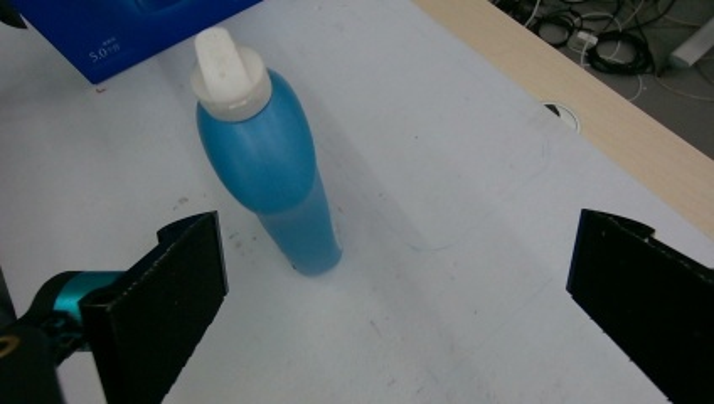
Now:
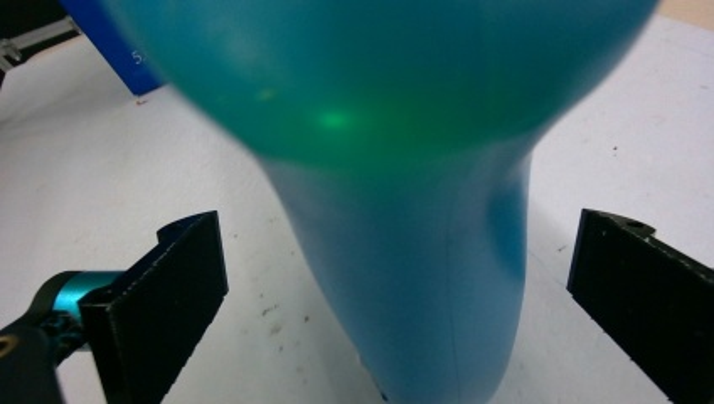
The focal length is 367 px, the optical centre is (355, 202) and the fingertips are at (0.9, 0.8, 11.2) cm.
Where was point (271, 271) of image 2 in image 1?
[231, 215]
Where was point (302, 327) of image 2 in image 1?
[253, 243]
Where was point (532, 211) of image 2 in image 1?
[368, 174]
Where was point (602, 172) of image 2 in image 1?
[407, 152]
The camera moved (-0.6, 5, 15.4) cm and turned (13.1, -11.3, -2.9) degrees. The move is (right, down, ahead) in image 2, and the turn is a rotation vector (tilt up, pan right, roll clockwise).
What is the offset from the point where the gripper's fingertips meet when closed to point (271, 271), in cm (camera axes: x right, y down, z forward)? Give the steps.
In image 1: (231, 215)
Lens distortion: small
Without the rotation = (231, 215) rotated by (-13.1, 11.3, 2.9) degrees = (303, 294)
Disparity in x = 303 − 271 = 32 px
Pixels from centre = 303 − 355 = -52 px
Depth = (focal length × move right − pixels from centre × move ahead) / disparity = (367 × (-0.6) − (-52) × 15.4) / 32 = (-220.2 − (-800.8)) / 32 = 580.6 / 32 = 18.1 cm
Right of the camera = (x − centre x) × depth / focal length = (271 − 355) × 18.1 / 367 = -4.1 cm
Down from the camera = (y − centre y) × depth / focal length = (271 − 202) × 18.1 / 367 = 3.4 cm
From the fingertips = (right, down, depth) − fingertips = (-4.1, 3.4, 18.1) − (0.9, 0.8, 11.2) = (-5.0, 2.6, 6.9) cm
Between the fingers? no
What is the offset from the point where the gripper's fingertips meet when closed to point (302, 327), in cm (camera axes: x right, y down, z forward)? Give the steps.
In image 1: (253, 243)
Lens distortion: small
Without the rotation = (253, 243) rotated by (-13.1, 11.3, 2.9) degrees = (321, 325)
Disparity in x = 321 − 302 = 19 px
Pixels from centre = 321 − 355 = -34 px
Depth = (focal length × move right − pixels from centre × move ahead) / disparity = (367 × (-0.6) − (-34) × 15.4) / 19 = (-220.2 − (-523.6)) / 19 = 303.4 / 19 = 16.0 cm
Right of the camera = (x − centre x) × depth / focal length = (302 − 355) × 16.0 / 367 = -2.3 cm
Down from the camera = (y − centre y) × depth / focal length = (327 − 202) × 16.0 / 367 = 5.4 cm
From the fingertips = (right, down, depth) − fingertips = (-2.3, 5.4, 16.0) − (0.9, 0.8, 11.2) = (-3.2, 4.6, 4.8) cm
Between the fingers? no
